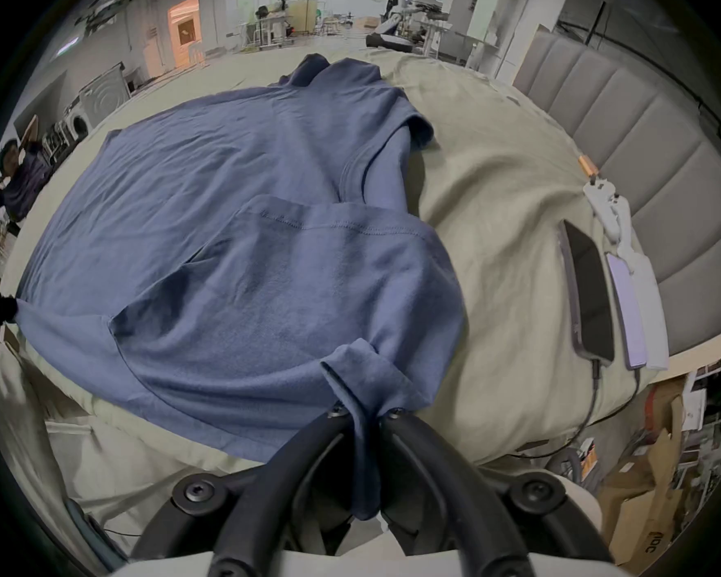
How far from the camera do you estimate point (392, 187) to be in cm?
16.7

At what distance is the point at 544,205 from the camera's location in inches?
8.11

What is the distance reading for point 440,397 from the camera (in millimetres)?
123

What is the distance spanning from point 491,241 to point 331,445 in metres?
0.182

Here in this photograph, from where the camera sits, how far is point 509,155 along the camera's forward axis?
9.57 inches

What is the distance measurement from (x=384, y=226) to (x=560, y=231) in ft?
0.718

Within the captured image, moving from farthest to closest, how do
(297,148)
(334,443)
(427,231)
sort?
(297,148), (427,231), (334,443)

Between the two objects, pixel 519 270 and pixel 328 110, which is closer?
pixel 519 270

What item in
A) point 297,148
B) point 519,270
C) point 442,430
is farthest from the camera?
point 297,148

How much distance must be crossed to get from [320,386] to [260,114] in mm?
324

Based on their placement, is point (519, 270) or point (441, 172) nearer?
point (519, 270)

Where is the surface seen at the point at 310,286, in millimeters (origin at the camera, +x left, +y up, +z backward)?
(29, 2, -132)

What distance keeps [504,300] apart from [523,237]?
7.8 cm

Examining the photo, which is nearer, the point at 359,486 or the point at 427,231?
the point at 359,486

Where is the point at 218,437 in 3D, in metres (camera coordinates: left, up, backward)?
(0.088, -0.089, -0.105)

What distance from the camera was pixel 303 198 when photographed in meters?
0.166

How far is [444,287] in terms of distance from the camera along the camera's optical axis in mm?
132

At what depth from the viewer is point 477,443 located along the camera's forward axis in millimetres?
113

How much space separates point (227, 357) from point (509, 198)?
28.1 centimetres

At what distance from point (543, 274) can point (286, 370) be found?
21.6cm

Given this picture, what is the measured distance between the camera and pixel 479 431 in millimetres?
115

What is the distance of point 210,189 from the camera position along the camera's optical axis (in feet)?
0.554

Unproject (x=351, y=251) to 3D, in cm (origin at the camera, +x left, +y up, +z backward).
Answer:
(0.5, 2.2, -13.8)
